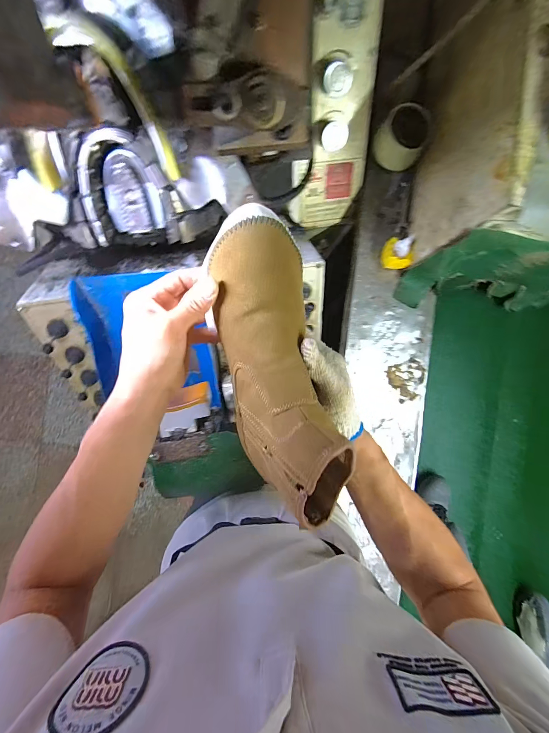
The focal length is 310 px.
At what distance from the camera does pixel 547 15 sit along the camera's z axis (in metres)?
0.51

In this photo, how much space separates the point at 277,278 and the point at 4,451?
1.70 metres

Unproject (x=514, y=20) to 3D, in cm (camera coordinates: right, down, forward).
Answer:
(41.1, -59.2, 53.7)

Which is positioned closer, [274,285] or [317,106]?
[274,285]

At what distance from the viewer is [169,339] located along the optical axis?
0.28 m

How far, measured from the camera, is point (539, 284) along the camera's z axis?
790mm

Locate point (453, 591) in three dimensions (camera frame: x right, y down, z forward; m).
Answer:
(0.200, 0.252, 0.351)

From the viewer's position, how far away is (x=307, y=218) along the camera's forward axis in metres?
0.86

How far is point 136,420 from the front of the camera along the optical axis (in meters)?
0.30

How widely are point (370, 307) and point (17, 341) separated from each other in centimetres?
156.9

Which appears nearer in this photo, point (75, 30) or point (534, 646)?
point (75, 30)

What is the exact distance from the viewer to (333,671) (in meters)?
0.20

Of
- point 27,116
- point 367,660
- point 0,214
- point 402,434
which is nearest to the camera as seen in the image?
point 27,116

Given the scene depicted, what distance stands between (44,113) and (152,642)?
37.3cm

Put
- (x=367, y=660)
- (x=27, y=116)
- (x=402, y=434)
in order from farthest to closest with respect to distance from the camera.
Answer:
(x=402, y=434)
(x=367, y=660)
(x=27, y=116)

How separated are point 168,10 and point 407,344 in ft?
2.51

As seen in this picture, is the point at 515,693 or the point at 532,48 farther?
the point at 532,48

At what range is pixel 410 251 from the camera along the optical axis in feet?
2.57

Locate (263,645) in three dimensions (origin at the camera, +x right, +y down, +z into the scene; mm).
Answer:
(-8, 201, 226)

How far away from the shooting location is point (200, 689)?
20.3cm

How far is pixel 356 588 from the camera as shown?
0.30 meters

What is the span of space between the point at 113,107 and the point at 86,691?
0.53m

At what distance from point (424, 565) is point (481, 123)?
0.75m
